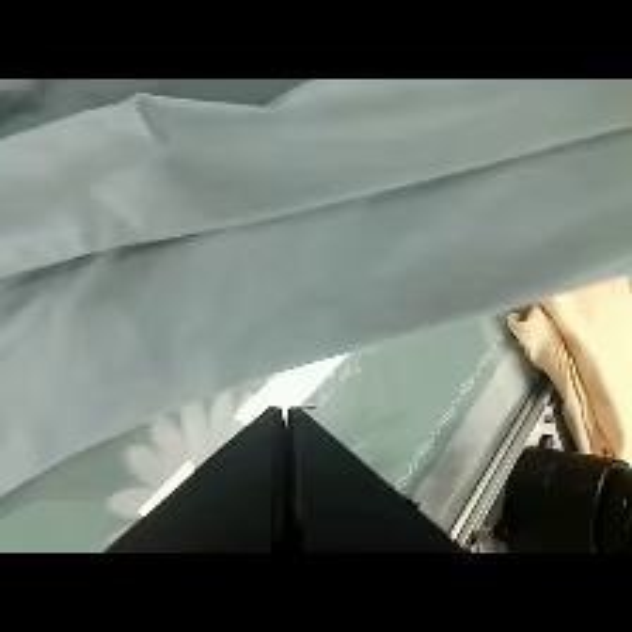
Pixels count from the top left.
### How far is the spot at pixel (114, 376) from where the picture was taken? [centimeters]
Close to 31.9 cm.

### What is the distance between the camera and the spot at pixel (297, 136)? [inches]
Its depth is about 15.8 in.

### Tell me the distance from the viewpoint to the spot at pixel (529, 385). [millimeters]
It's about 629 mm away.

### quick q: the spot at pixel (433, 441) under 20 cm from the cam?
no

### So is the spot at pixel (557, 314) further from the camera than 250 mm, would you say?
yes

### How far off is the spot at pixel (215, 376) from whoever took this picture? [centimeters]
Estimated at 36.3 cm.

